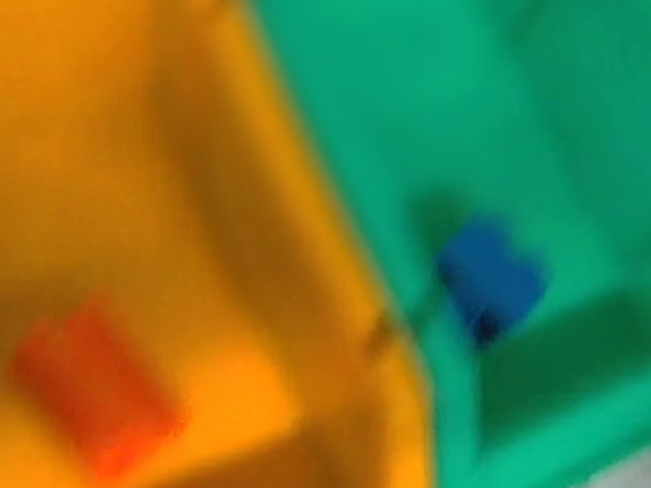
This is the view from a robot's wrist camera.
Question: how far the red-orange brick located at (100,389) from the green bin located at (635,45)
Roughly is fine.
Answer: ~178 mm.

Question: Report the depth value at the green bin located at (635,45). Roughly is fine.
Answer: ~242 mm.

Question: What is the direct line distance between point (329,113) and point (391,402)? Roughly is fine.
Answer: ~68 mm.

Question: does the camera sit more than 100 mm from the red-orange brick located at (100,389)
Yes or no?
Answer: Yes.

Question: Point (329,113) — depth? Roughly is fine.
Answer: ~194 mm.

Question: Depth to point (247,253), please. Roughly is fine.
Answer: ~243 mm.

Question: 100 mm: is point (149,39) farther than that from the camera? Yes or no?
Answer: Yes.

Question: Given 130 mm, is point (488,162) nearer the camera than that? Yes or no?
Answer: No.

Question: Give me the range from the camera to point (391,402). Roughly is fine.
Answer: ~176 mm.

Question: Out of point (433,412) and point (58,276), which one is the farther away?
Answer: Point (58,276).

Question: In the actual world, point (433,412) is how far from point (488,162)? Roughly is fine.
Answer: ~129 mm.

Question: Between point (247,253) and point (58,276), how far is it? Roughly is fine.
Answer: ~56 mm.

